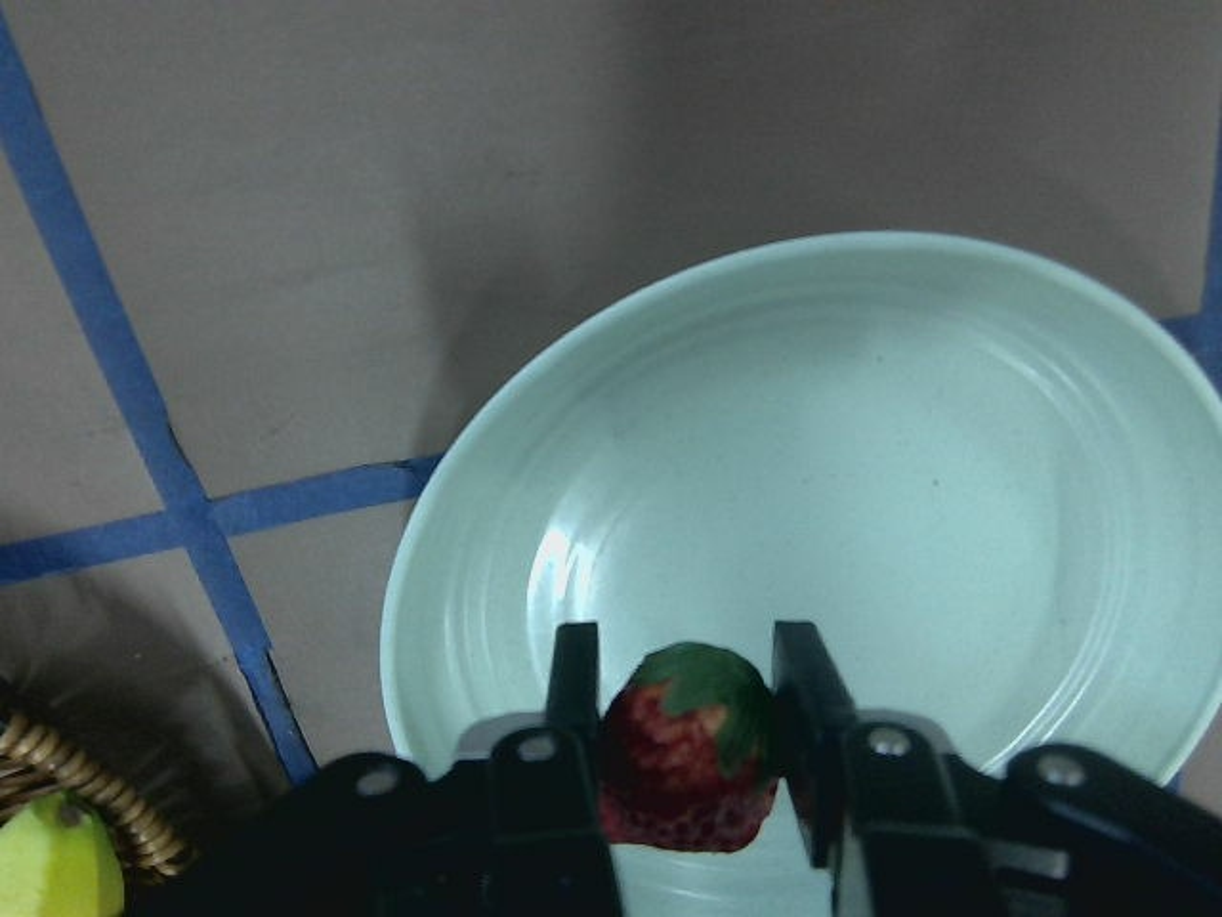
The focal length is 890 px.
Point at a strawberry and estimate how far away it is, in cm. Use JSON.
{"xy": [684, 736], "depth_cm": 13.0}
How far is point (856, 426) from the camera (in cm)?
19.9
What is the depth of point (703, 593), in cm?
21.4
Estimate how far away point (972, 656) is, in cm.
22.8
